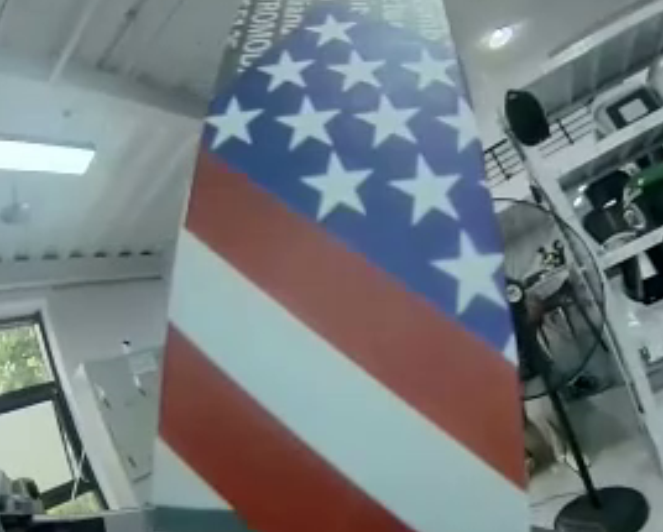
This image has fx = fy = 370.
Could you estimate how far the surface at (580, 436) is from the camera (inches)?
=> 70.4 in
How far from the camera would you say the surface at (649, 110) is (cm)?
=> 130.6 cm
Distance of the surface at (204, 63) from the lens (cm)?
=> 203.1 cm
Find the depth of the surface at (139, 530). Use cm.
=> 22.8 cm
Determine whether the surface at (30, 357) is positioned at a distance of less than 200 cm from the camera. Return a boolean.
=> false
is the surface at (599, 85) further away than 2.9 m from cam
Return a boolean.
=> false
